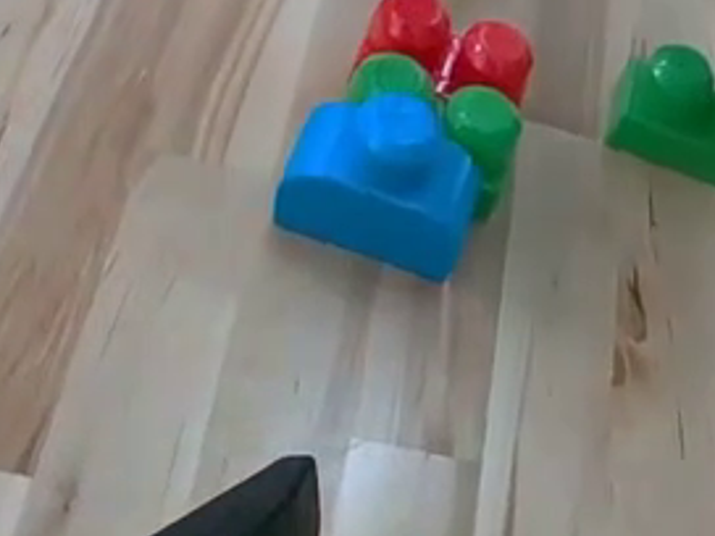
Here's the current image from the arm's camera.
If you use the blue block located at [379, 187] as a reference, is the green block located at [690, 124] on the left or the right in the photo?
right
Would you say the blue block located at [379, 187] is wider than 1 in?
yes
